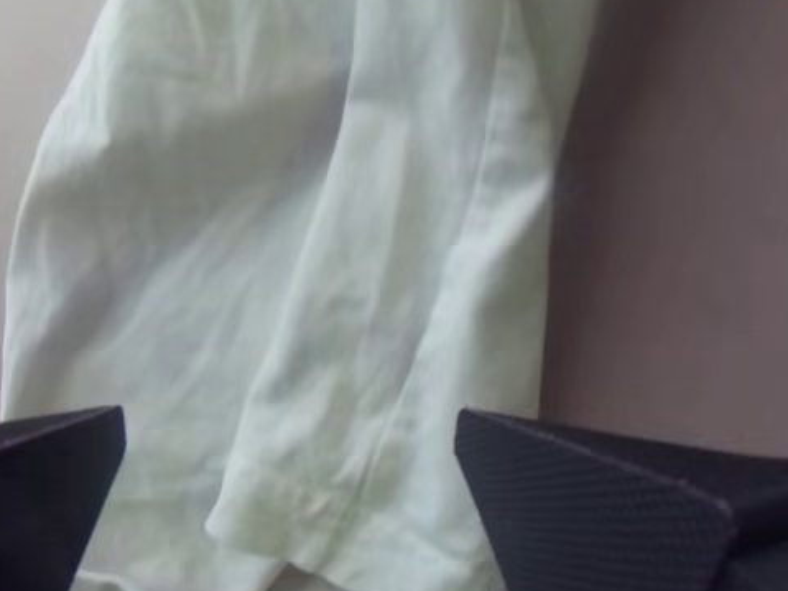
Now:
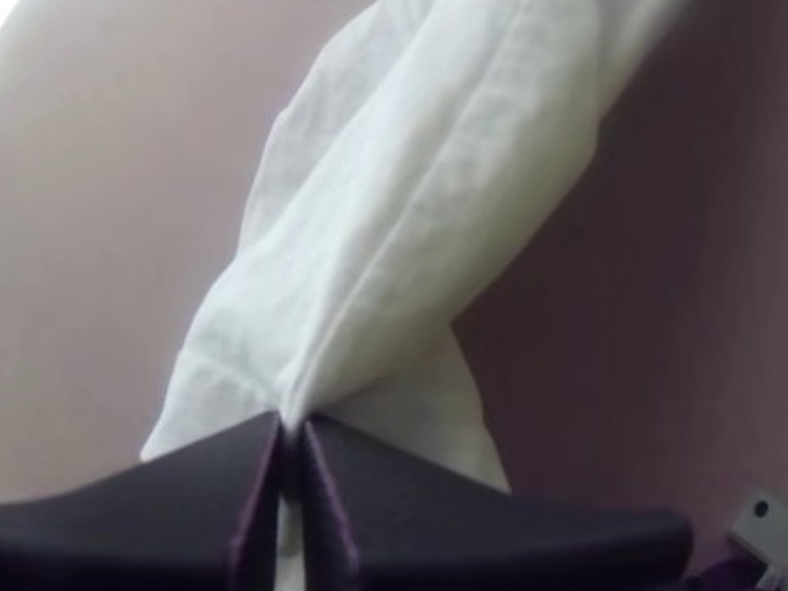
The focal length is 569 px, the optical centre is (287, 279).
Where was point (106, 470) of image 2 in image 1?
hidden
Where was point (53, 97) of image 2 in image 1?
out of view
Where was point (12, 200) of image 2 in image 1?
out of view
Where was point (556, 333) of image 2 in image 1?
[575, 394]
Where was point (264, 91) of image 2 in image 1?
hidden
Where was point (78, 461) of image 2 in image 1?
hidden
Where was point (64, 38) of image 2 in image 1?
out of view
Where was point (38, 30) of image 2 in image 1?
out of view
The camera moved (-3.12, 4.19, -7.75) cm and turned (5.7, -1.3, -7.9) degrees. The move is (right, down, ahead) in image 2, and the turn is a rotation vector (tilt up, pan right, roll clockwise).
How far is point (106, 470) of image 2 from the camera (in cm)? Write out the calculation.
In image 1: hidden, so can't triangulate
Depth: about 31.8 cm
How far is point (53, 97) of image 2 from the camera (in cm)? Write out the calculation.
In image 1: out of view, so can't triangulate
Depth: about 39.7 cm
